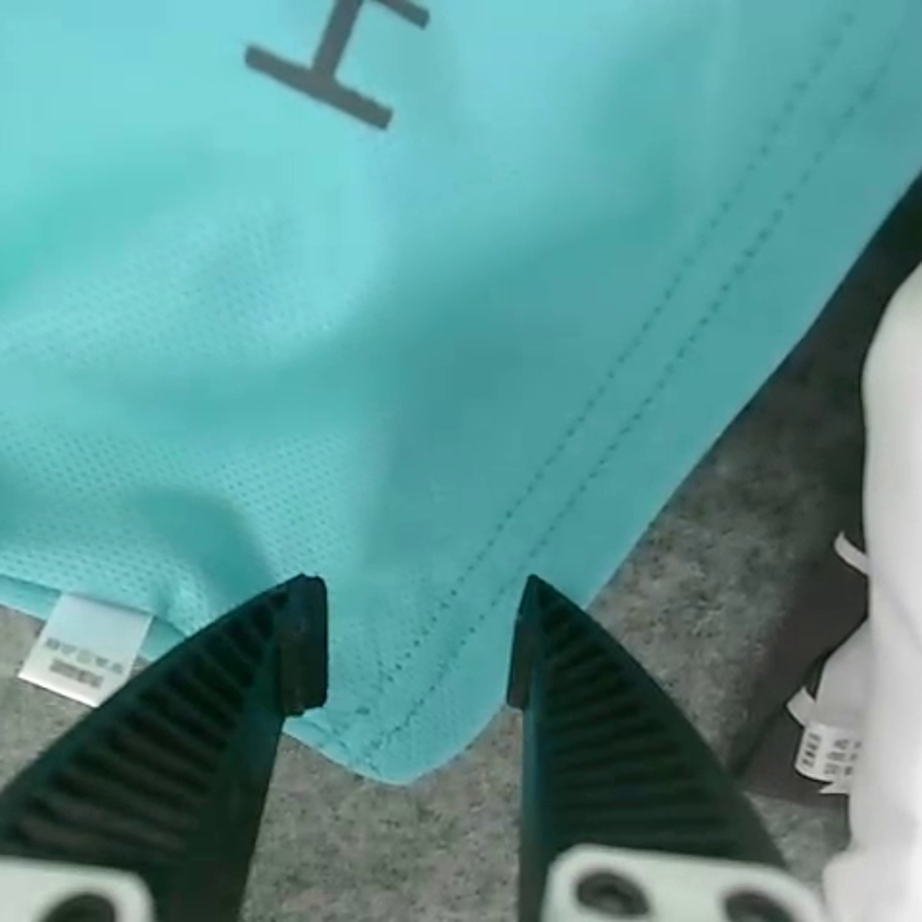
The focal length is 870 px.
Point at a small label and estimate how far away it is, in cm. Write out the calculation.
Position in the image: (87, 646)
Edge pixels: (65, 697), (103, 602)
Size in the image = sqrt((103 - 65)^2 + (697 - 602)^2) = 102 px
Actual size ≈ 1.8 cm
Depth = focal length * actual size / size in the image = 870 * 1.8 / 102 = 15.4 cm
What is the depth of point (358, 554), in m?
0.143
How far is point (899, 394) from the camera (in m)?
0.108
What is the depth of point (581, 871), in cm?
7.3
